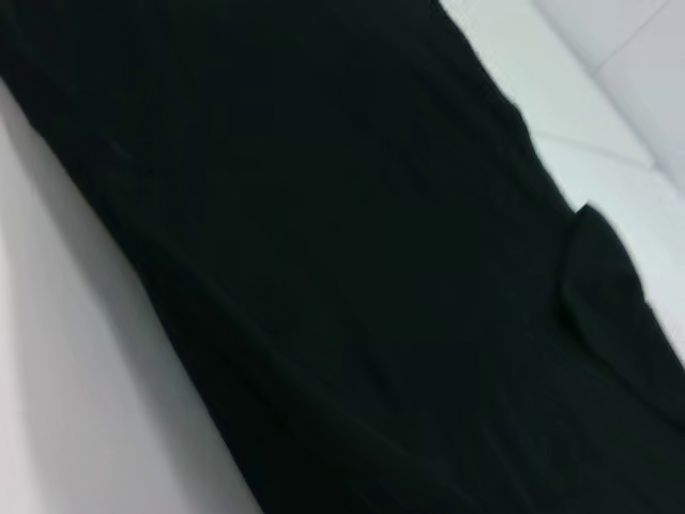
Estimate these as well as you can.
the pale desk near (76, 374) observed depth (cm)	22.9
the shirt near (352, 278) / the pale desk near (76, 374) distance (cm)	16.1
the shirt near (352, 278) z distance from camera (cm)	35.1
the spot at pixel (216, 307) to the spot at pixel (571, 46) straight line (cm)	95.1
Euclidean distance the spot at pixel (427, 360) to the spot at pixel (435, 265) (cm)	8.2
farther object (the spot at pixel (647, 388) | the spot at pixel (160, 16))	spot at pixel (647, 388)
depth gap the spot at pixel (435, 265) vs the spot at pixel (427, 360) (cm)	6.3
